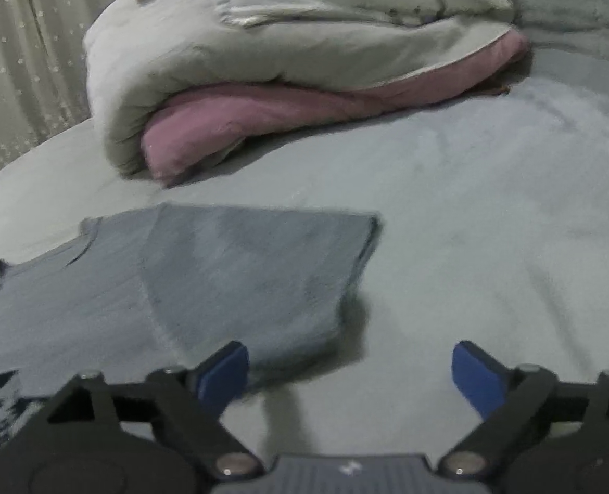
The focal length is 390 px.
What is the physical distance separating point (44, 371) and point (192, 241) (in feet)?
0.48

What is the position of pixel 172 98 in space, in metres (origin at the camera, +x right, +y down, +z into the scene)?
(-0.147, -0.161, 0.386)

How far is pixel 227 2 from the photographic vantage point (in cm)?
34.7

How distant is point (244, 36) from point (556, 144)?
1.032 feet

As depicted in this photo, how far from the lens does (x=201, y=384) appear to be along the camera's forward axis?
102 mm

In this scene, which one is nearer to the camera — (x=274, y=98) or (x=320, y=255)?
(x=320, y=255)

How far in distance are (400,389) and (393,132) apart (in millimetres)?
286

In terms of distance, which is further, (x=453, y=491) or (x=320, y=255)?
(x=320, y=255)

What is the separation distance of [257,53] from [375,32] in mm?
131

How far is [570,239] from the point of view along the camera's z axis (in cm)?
19.0

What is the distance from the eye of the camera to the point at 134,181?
1.523 feet

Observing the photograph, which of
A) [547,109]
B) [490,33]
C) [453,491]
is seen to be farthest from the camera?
[490,33]

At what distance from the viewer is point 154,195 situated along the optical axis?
0.40 meters

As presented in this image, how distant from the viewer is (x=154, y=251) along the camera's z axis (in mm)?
279

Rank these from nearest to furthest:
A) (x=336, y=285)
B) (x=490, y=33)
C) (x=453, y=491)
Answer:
1. (x=453, y=491)
2. (x=336, y=285)
3. (x=490, y=33)

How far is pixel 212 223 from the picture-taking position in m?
0.28

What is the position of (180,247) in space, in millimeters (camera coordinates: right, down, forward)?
(-90, 0, 273)

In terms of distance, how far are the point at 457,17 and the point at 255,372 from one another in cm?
48.0

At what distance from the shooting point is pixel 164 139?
384 millimetres

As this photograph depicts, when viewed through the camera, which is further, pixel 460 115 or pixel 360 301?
pixel 460 115

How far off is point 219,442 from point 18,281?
397 mm

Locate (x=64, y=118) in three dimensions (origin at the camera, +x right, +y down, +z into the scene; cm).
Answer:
(-144.5, -75.9, 190.1)

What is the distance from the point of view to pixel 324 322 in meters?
0.17
